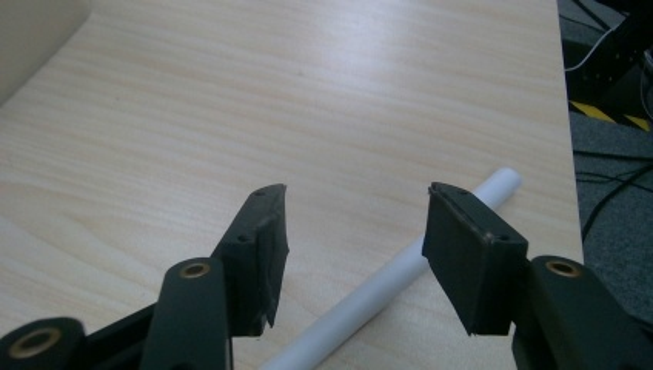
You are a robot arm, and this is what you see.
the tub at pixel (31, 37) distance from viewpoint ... 0.18 m
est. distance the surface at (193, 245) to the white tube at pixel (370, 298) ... 0.08 m
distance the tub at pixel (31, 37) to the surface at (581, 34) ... 1.71 m
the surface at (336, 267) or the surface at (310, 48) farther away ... the surface at (310, 48)
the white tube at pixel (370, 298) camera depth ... 0.13 m
